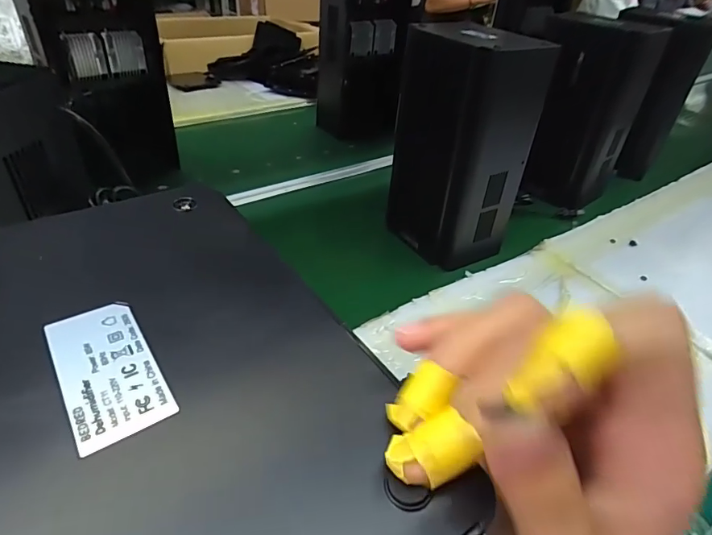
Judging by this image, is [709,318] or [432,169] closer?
[432,169]

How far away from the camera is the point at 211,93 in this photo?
4.495 feet

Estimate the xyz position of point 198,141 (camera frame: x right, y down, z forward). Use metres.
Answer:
(-0.383, -0.306, 1.100)

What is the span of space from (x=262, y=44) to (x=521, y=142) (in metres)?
1.19

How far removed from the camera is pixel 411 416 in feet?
0.40

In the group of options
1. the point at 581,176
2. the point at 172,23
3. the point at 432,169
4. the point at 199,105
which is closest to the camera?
the point at 432,169

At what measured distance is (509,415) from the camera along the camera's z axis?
0.10m

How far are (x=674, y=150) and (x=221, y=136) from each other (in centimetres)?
128.5

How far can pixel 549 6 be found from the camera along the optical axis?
1.44 m

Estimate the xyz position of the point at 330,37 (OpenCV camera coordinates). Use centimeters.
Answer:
(-6.1, -55.6, 109.4)

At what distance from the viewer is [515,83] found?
60.2 centimetres

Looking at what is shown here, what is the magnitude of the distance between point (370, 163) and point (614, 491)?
950 mm

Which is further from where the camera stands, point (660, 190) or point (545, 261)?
point (660, 190)

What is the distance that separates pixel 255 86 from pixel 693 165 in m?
1.29

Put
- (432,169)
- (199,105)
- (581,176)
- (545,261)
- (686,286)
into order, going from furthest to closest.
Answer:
(199,105) → (686,286) → (581,176) → (545,261) → (432,169)

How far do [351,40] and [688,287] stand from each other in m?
0.97

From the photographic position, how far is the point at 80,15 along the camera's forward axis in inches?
30.68

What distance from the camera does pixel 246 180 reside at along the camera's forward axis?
979 millimetres

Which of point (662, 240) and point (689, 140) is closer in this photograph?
point (662, 240)

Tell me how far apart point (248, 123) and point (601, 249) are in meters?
0.91

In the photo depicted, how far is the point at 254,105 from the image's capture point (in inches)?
52.18

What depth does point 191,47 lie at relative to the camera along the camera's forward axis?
1476 millimetres

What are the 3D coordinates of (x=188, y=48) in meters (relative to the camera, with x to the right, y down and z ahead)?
(-0.547, -0.713, 1.475)
